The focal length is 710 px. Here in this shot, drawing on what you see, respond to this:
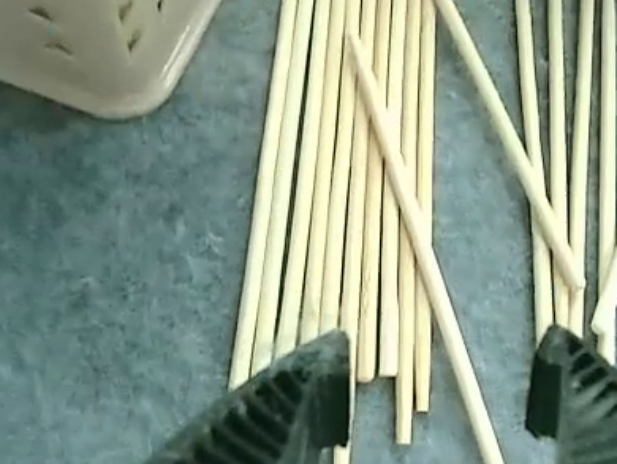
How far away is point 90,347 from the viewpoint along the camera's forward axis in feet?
0.763

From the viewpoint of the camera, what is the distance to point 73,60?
232mm

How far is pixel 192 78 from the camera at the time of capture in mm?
269

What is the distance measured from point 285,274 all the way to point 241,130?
0.058 metres

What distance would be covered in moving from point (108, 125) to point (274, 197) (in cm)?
6.5

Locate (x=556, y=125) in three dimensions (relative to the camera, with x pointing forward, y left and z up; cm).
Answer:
(26.1, -9.4, 4.0)

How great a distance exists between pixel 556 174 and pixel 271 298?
11.3cm

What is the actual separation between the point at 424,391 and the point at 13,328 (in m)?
0.129

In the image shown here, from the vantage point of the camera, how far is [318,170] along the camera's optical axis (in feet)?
0.829

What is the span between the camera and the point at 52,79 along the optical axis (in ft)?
0.815

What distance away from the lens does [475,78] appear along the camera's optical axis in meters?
0.267

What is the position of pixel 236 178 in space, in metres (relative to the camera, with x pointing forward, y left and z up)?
(0.256, 0.025, 0.019)

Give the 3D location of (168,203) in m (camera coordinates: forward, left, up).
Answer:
(0.251, 0.047, 0.010)

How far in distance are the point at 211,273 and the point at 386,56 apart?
0.346 ft

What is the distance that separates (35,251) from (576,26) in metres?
0.220

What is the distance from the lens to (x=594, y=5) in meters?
0.286

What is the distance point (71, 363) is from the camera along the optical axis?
0.231 meters

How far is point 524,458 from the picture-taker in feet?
0.725
